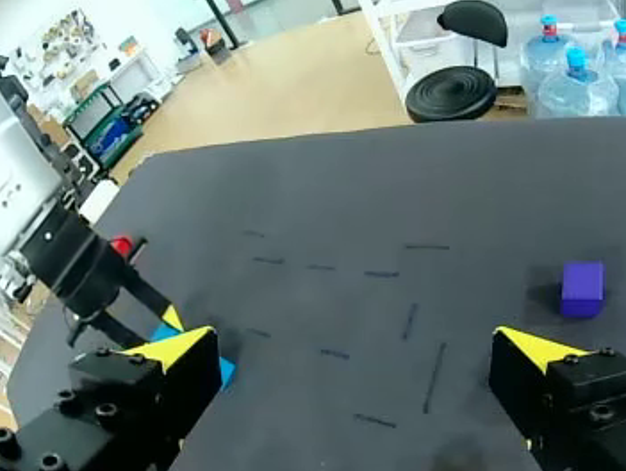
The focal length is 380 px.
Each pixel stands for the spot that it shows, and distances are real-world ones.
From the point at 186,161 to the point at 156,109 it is 395.1 centimeters.
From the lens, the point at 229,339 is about 38.2 centimeters away.
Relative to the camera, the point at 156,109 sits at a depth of 406.7 centimeters.
